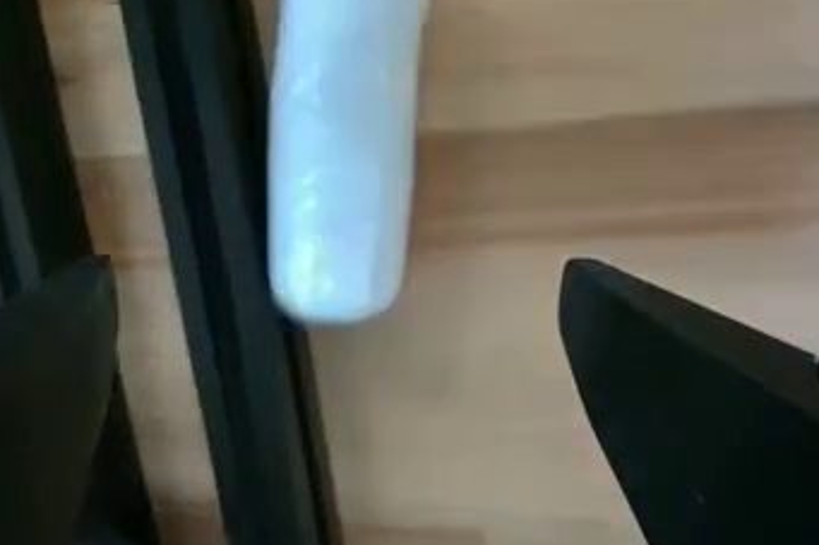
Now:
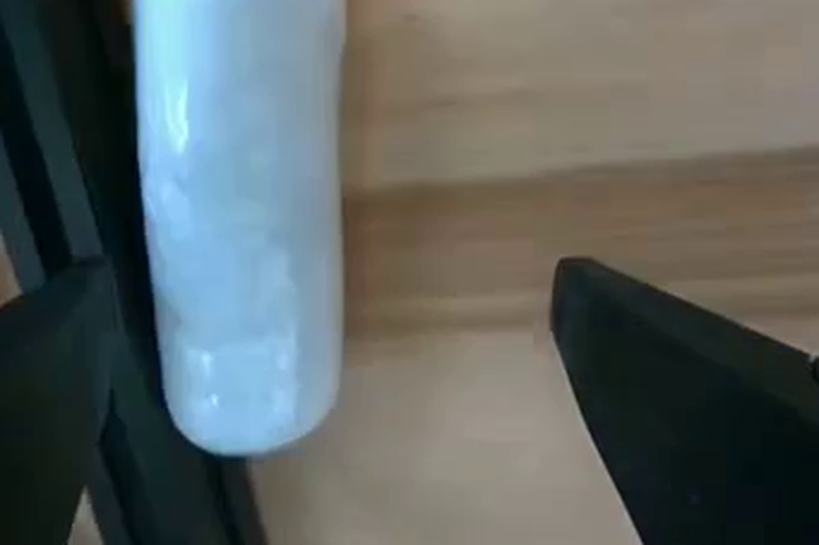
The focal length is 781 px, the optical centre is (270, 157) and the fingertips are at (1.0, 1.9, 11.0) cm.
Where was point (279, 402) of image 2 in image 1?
[357, 289]
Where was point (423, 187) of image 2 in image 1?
[475, 130]
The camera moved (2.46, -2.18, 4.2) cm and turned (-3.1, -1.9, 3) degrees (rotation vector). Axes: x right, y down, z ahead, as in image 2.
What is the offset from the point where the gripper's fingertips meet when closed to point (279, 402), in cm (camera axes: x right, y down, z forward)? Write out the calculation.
Match in image 1: (357, 289)
Lens distortion: small
With the camera's turn undone = (357, 289) rotated by (3.1, 1.9, -3) degrees = (388, 241)
Disparity in y = 241 - 402 = -161 px
Pixels from centre = 241 - 157 = 84 px
Depth = (focal length · move down - pixels from centre · move ahead) / disparity = (781 · (-2.18) - 84 · 4.2) / (-161) = (-1702.58 - 352.8) / (-161) = -2055.38 / (-161) = 12.8 cm
Right of the camera = (x - centre x) · depth / focal length = (279 - 270) · 12.8 / 781 = 0.1 cm
Down from the camera = (y - centre y) · depth / focal length = (402 - 157) · 12.8 / 781 = 4.0 cm
Offset = (right, down, depth) - fingertips = (0.1, 4.0, 12.8) - (1.0, 1.9, 11.0) = (-0.9, 2.1, 1.8) cm
Would closing now pinch that exact spot? no
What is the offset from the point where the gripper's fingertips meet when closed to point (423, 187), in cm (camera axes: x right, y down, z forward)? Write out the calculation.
Match in image 1: (475, 130)
Lens distortion: small
With the camera's turn undone = (475, 130) rotated by (3.1, 1.9, -3) degrees = (501, 76)
Disparity in y = 76 - 187 = -111 px
Pixels from centre = 76 - 157 = -81 px
Depth = (focal length · move down - pixels from centre · move ahead) / disparity = (781 · (-2.18) - (-81) · 4.2) / (-111) = (-1702.58 - (-340.2)) / (-111) = -1362.38 / (-111) = 12.3 cm
Right of the camera = (x - centre x) · depth / focal length = (423 - 270) · 12.3 / 781 = 2.4 cm
Down from the camera = (y - centre y) · depth / focal length = (187 - 157) · 12.3 / 781 = 0.5 cm
Offset = (right, down, depth) - fingertips = (2.4, 0.5, 12.3) - (1.0, 1.9, 11.0) = (1.4, -1.4, 1.3) cm
Would closing now pinch that exact spot? no
